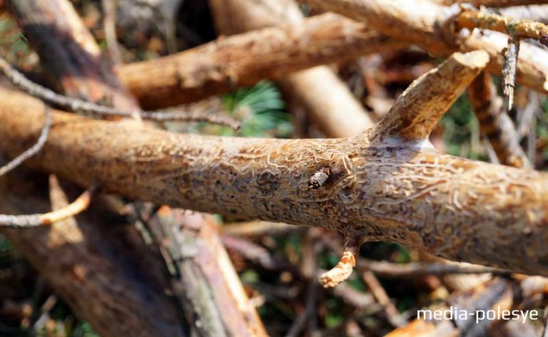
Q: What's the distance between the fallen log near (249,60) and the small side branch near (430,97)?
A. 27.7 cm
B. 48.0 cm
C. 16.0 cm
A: B. 48.0 cm
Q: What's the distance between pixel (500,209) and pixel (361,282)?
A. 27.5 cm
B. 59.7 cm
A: B. 59.7 cm
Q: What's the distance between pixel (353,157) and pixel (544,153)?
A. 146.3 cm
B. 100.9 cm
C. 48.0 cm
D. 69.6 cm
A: D. 69.6 cm
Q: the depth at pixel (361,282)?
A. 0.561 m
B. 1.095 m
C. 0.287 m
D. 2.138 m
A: B. 1.095 m
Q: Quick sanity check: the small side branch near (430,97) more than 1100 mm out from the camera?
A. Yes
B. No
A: B. No
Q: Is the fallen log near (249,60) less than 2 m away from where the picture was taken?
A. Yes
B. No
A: A. Yes
